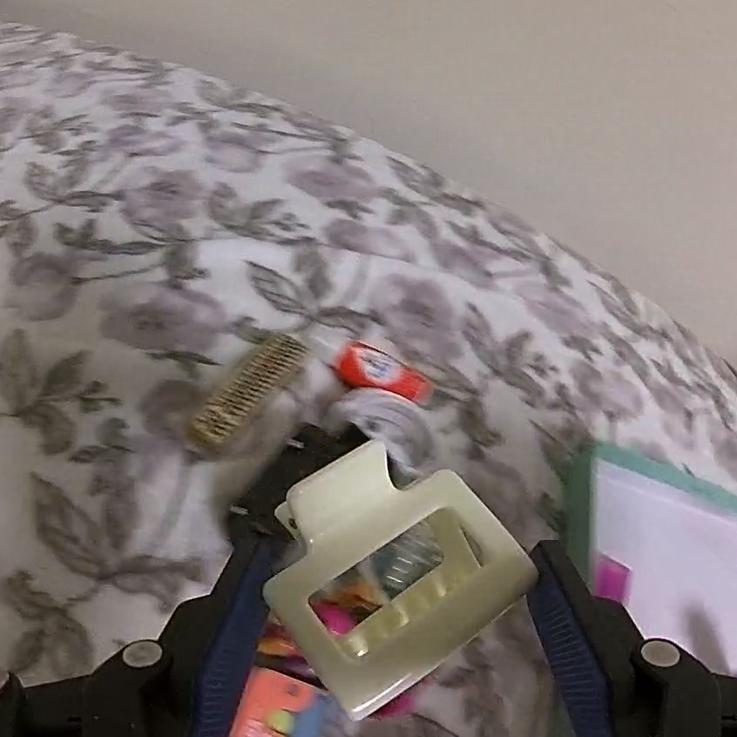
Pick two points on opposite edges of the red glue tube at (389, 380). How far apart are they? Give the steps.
Physical size ≈ 5.6 cm
Edge pixels: (338, 354), (427, 399)
Size in the image = sqrt((427 - 338)^2 + (399 - 354)^2) = 100 px
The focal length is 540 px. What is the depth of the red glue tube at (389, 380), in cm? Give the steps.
Depth = focal length * physical size / size in the image = 540 * 5.6 / 100 = 30.2 cm
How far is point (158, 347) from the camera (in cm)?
27.7
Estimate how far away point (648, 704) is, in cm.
6.8
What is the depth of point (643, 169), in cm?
40.9
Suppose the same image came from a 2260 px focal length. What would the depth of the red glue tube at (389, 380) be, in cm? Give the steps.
Depth = focal length * physical size / size in the image = 2260 * 5.6 / 100 = 126.6 cm
